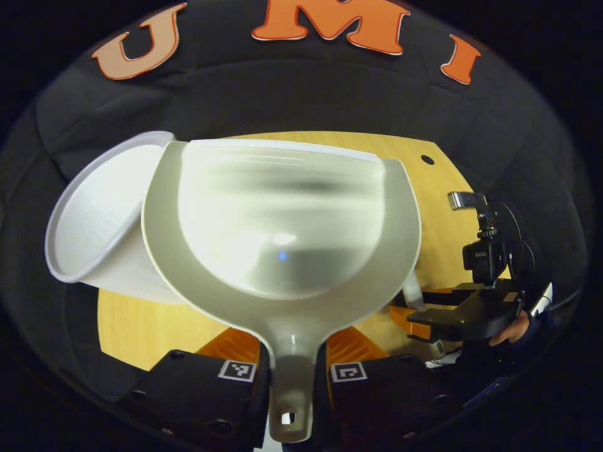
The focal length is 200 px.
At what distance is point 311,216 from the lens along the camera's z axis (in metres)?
0.15

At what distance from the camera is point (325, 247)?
149mm

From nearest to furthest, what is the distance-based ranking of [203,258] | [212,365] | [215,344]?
1. [212,365]
2. [215,344]
3. [203,258]

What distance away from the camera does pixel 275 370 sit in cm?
7.5

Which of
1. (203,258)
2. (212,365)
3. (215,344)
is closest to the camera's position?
(212,365)

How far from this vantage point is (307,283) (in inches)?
5.50

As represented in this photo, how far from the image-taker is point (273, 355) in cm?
8.2

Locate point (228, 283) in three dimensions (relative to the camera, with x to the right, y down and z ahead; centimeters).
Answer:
(-5.1, 4.6, 12.9)

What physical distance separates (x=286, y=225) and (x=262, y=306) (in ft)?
0.22

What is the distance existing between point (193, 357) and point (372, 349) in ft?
0.29

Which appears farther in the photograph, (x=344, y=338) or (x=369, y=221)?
(x=369, y=221)

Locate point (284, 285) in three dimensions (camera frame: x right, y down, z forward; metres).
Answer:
(-0.012, 0.049, 0.137)

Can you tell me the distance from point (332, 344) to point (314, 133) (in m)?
0.47

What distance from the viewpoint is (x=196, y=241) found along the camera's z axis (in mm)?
130

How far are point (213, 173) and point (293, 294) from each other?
115 millimetres

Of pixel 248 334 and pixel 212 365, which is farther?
pixel 248 334

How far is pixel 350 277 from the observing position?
0.472 feet

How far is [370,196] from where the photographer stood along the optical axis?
0.16 m

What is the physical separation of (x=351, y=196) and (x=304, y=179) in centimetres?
4.1

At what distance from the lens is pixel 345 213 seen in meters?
0.15

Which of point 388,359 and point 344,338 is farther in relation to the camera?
point 344,338

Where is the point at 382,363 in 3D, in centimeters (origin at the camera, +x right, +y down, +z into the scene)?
(3.7, 6.7, 6.3)

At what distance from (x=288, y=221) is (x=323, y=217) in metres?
0.03
